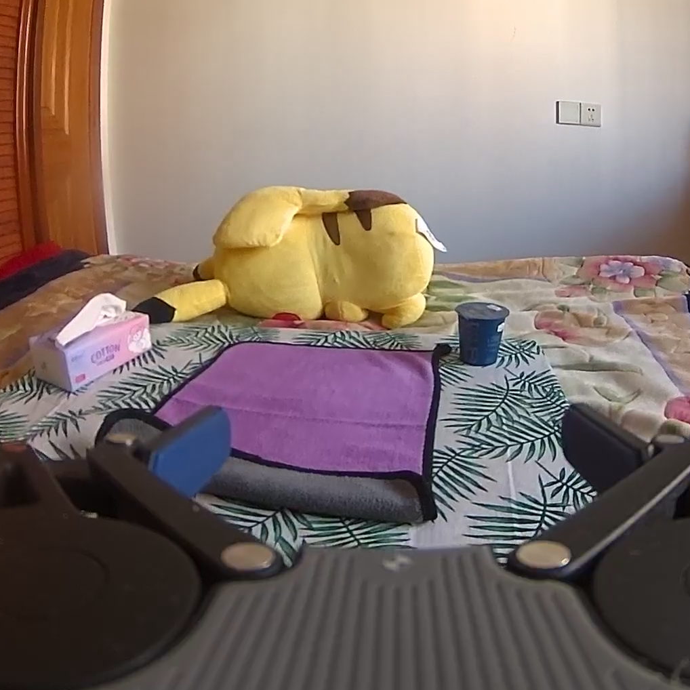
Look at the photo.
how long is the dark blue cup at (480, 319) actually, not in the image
79mm

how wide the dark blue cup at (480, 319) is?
53mm

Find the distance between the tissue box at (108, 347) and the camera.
552mm

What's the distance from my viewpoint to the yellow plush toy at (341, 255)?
819mm

